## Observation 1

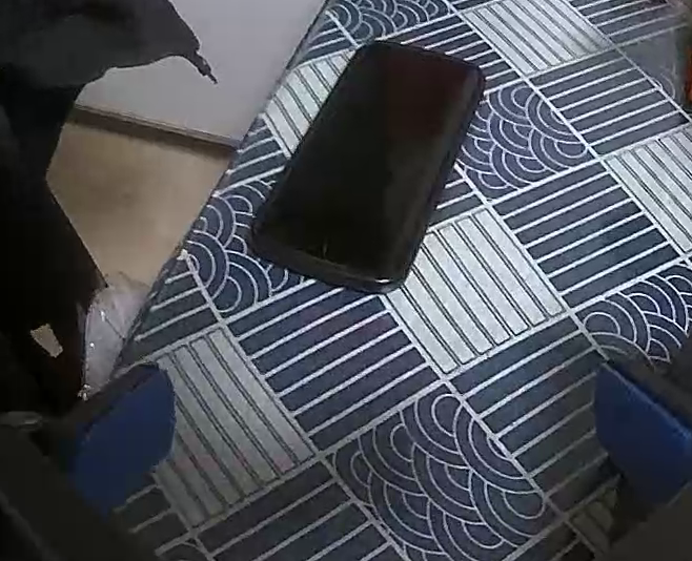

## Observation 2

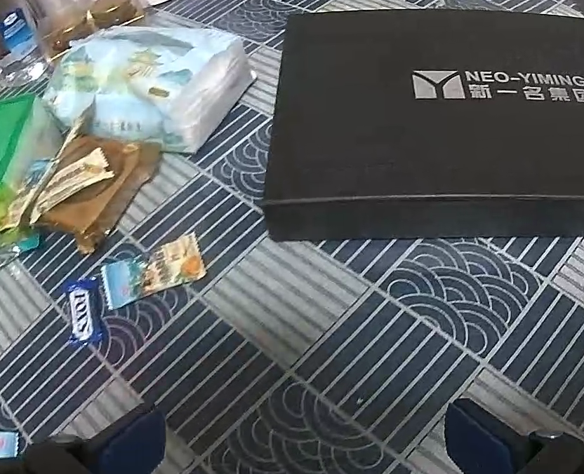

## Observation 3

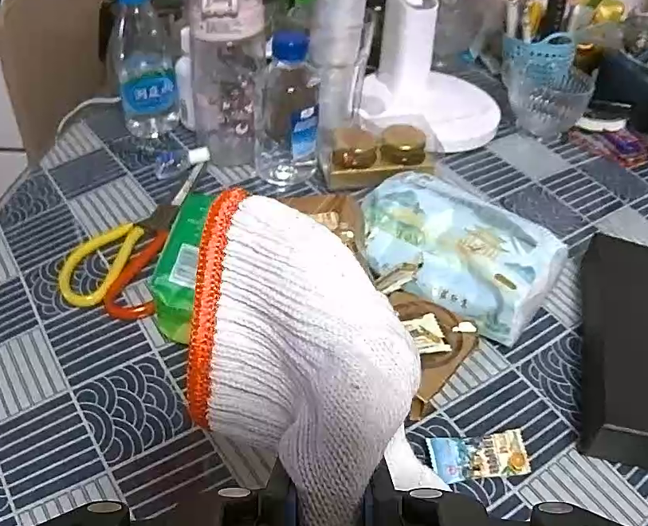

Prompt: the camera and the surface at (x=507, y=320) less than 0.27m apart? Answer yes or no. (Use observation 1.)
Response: No.

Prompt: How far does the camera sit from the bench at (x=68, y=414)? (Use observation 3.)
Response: Somewhere near 0.377m.

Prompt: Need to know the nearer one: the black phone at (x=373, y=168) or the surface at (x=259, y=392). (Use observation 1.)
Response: The surface at (x=259, y=392) is the nearer one.

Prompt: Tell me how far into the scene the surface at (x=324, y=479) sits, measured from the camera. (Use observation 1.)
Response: About 0.317m.

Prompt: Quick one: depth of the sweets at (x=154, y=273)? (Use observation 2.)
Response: 0.311m or so.

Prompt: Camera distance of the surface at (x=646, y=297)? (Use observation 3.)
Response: 0.421m.

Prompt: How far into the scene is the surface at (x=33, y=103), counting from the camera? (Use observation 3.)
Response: 0.687m or so.

